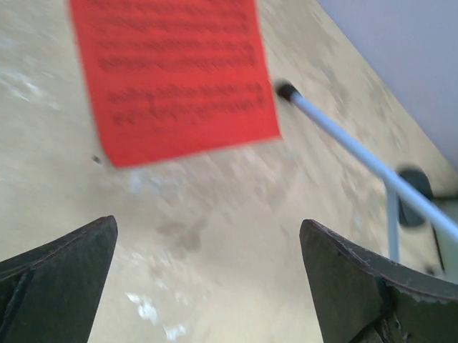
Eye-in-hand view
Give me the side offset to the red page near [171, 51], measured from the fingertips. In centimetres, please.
4.3cm to the left
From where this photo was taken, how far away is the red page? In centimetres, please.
30.2cm
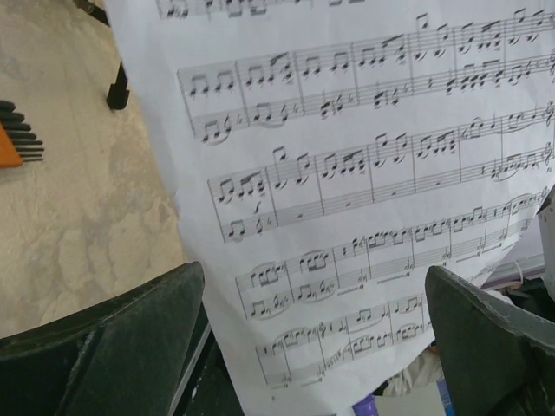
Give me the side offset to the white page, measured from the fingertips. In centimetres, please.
2.1cm to the right
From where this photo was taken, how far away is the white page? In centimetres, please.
16.2cm
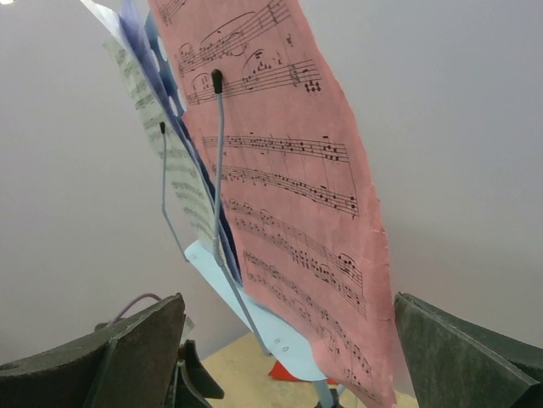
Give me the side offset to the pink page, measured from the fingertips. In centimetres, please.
0.7cm to the right
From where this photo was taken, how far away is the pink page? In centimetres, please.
19.2cm
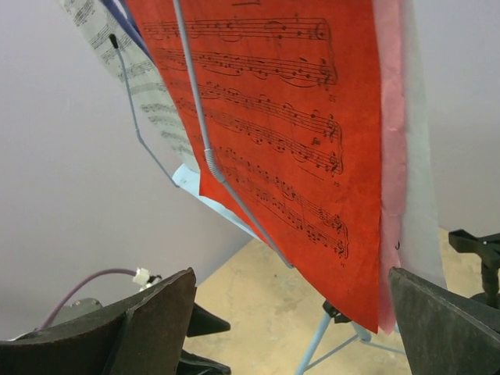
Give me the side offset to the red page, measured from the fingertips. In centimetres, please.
0.2cm to the left
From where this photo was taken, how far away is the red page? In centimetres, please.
13.7cm
